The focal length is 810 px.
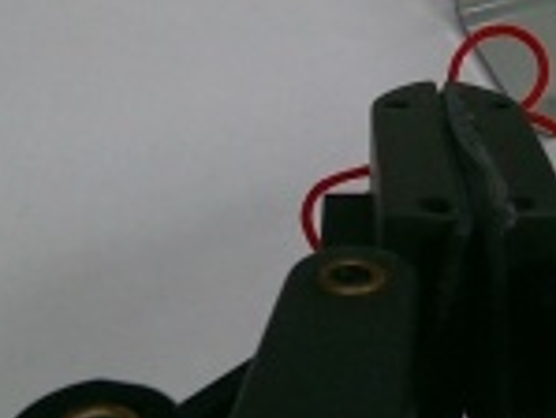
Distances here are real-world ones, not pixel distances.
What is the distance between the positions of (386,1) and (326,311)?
185 millimetres

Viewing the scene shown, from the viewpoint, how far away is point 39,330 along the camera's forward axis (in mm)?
186

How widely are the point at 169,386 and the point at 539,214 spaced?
4.69 inches

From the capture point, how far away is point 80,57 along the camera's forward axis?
0.219 m

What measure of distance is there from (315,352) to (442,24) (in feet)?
0.623

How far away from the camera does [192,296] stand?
0.193m

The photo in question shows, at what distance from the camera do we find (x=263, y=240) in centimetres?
20.1

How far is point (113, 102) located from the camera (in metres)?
0.214

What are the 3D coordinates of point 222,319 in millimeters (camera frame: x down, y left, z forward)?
(25, 12, 191)

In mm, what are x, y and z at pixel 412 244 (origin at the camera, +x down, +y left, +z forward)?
(4, -14, 85)

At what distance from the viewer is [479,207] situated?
0.088 m

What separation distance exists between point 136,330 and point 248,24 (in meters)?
0.092

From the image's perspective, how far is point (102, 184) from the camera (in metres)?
0.203

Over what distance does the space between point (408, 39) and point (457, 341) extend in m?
0.162

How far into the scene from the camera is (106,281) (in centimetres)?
19.2

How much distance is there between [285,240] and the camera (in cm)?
20.1

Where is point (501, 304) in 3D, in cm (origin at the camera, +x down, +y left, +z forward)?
(1.0, -2.3, 8.3)

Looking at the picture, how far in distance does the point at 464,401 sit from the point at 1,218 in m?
0.138
